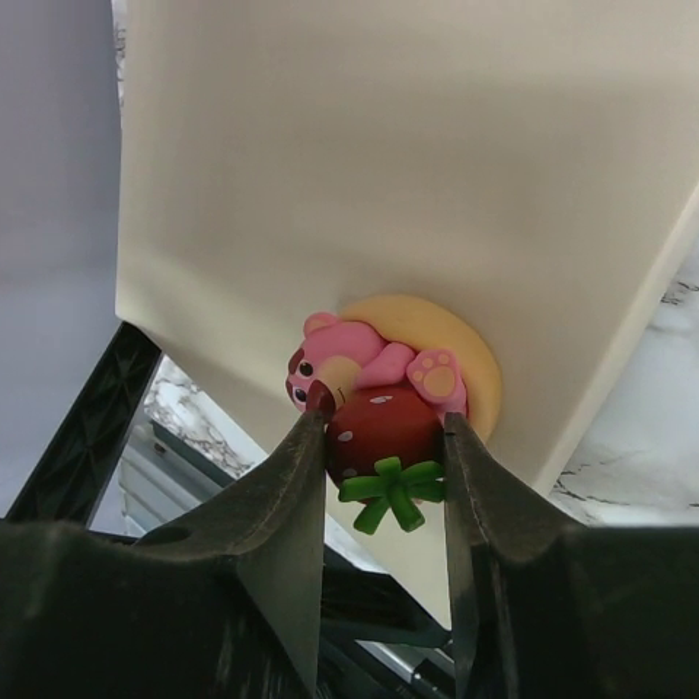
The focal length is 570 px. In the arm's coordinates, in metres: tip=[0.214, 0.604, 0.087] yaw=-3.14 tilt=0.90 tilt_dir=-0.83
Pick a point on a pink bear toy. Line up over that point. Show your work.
Pink bear toy: pixel (342, 356)
Spot straight below the gripper: (472, 392)
Error right in the image ≈ -0.018 m
Error up in the image ≈ 0.016 m
Image right, in the arm's axes = (cos(yaw), sin(yaw)) = (cos(-3.14), sin(-3.14)) = (-1.000, -0.002)
Image up, in the arm's axes = (-sin(yaw), cos(yaw)) = (0.002, -1.000)
Move = error right * image right + error up * image up = -0.018 * (-1.000, -0.002) + 0.016 * (0.002, -1.000) = (0.018, -0.016) m
Goal = tip + move = (0.214, 0.604) + (0.018, -0.016) = (0.232, 0.588) m
Length of the move = sqrt(0.018^2 + (-0.016)^2) = 0.024 m
Lined up to begin with (within 0.02 m)? 0.024 >= 0.02, so no
